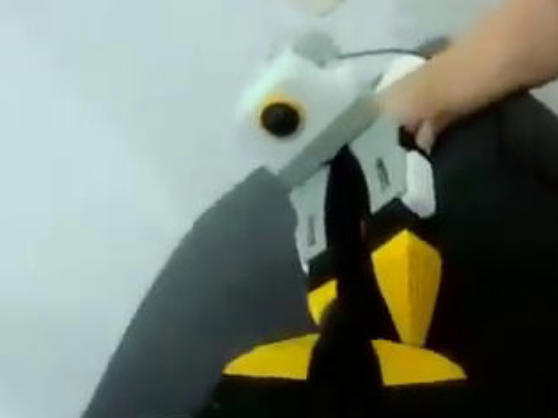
Operator: Is pixel (418, 234) more than 10 centimeters from where the picture was taken?
Options: Yes | No
Robot: Yes
Operator: Distance of pixel (303, 162) from camera < 40 centimeters?
Options: No | Yes
Robot: Yes
Operator: Which lies at a shorter distance from the camera: pixel (80, 123) or pixel (488, 158)?
Options: pixel (80, 123) | pixel (488, 158)
Robot: pixel (488, 158)
Operator: How far is pixel (418, 202) to pixel (488, 158)?
Options: 8.8 centimeters | 14.4 centimeters | 23.7 centimeters
Robot: 8.8 centimeters
Operator: please estimate depth for pixel (418, 202)
Options: 16.7 centimeters | 8.2 centimeters | 69.6 centimeters | 34.1 centimeters
Robot: 16.7 centimeters
Operator: Find the depth of pixel (550, 176).
Options: 4.4 centimeters | 15.7 centimeters | 2.3 centimeters | 8.3 centimeters
Robot: 15.7 centimeters
